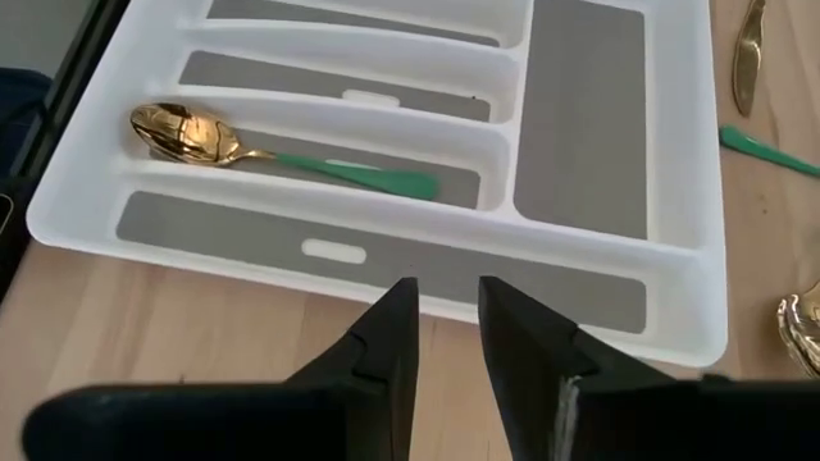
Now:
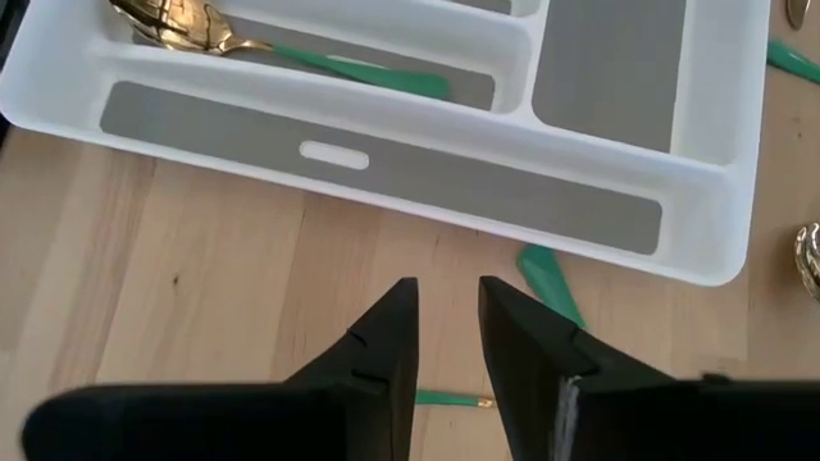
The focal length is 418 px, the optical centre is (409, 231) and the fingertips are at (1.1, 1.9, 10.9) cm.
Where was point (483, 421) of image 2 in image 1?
out of view
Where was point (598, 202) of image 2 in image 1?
[585, 285]
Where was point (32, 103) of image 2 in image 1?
[57, 221]
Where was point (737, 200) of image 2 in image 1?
[712, 279]
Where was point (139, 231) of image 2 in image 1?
[146, 337]
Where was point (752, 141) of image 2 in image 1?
[717, 226]
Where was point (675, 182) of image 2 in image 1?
[655, 264]
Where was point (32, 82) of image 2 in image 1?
[60, 203]
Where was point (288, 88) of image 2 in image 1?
[291, 194]
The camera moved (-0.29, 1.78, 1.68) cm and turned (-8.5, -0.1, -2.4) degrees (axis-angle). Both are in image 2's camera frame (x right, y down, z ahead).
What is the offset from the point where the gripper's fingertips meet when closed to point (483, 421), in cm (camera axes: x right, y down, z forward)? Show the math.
Match in image 1: out of view, so can't triangulate
Estimated depth ≈ 24.0 cm
Right of the camera = (x - centre x) · depth / focal length = (483 - 409) · 24.0 / 418 = 4.2 cm
Down from the camera = (y - centre y) · depth / focal length = (421 - 231) · 24.0 / 418 = 10.9 cm
From the fingertips = (right, down, depth) - fingertips = (4.2, 10.9, 24.0) - (1.1, 1.9, 10.9) = (3.1, 9.0, 13.1) cm
If I closed now, would that point be between the fingertips? no
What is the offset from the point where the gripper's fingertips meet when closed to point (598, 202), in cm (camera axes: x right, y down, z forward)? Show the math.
Match in image 1: (585, 285)
Lens distortion: small
Without the rotation = (585, 285) rotated by (8.5, 0.1, 2.4) degrees = (583, 230)
Parallax in y = 230 - 202 = 28 px
Pixels from centre = 230 - 231 = -1 px
Depth = (focal length · move down - pixels from centre · move ahead) / parallax = (418 · 1.78 - (-1) · 1.68) / 28 = (744.04 - (-1.68)) / 28 = 745.72 / 28 = 26.6 cm
Right of the camera = (x - centre x) · depth / focal length = (598 - 409) · 26.6 / 418 = 12.0 cm
Down from the camera = (y - centre y) · depth / focal length = (202 - 231) · 26.6 / 418 = -1.8 cm
From the fingertips = (right, down, depth) - fingertips = (12.0, -1.8, 26.6) - (1.1, 1.9, 10.9) = (10.9, -3.7, 15.7) cm
If I closed now, would that point be between the fingertips? no
